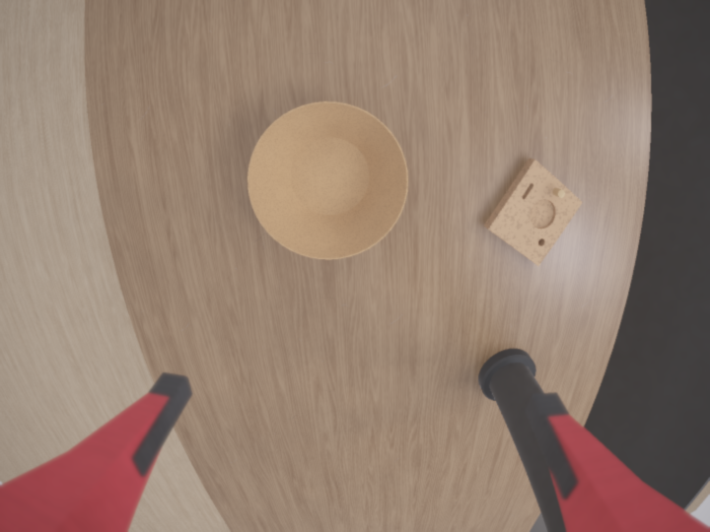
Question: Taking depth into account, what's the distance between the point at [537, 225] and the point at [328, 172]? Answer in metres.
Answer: 0.263 m

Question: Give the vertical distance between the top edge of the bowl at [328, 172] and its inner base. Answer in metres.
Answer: 0.048 m

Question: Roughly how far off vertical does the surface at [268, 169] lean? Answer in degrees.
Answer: 37°

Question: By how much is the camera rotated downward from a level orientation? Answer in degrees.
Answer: 69°

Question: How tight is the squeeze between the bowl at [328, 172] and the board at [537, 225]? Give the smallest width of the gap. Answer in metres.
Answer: 0.120 m

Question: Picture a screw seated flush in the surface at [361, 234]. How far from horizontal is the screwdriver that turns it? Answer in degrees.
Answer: 35°

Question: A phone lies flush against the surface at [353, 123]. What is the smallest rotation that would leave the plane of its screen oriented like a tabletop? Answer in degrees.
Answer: 53°

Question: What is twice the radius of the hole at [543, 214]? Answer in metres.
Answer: 0.038 m

